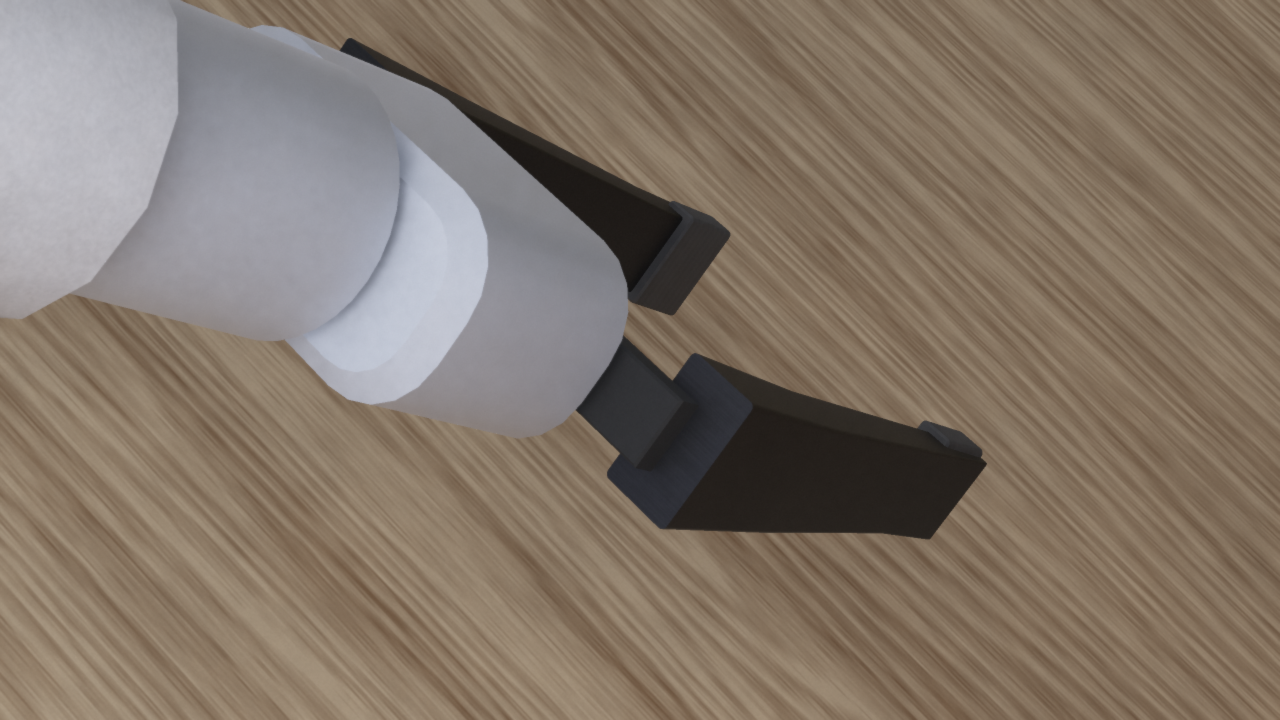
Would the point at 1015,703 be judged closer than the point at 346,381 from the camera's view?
No

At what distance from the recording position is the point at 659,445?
40.7 cm

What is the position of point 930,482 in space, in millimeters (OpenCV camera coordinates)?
(58, 24, 491)

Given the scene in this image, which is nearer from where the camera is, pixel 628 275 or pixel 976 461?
pixel 976 461

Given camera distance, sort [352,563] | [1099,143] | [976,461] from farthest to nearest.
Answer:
[1099,143]
[352,563]
[976,461]

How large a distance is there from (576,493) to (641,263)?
10.6cm

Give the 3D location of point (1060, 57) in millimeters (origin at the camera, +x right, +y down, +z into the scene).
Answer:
(130, -93, 758)

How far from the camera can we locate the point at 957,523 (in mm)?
653

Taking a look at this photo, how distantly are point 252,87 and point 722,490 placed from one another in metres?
0.113

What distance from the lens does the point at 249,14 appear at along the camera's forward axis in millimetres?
680

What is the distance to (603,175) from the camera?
20.38 inches

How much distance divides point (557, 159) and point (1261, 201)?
324mm

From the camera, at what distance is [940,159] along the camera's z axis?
2.368ft

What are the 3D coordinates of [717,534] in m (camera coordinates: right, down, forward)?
(0.020, 0.045, 0.630)

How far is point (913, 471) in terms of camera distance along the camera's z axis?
0.479 m

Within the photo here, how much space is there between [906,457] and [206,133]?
0.179 m

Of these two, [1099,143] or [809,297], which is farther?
[1099,143]

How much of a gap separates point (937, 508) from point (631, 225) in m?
0.089

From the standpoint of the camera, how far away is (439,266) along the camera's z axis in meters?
0.372

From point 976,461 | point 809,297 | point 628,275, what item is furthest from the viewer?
point 809,297

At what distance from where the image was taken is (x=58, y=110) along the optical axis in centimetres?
30.8

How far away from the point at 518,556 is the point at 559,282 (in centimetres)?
23.0

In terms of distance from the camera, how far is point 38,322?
1.999 feet
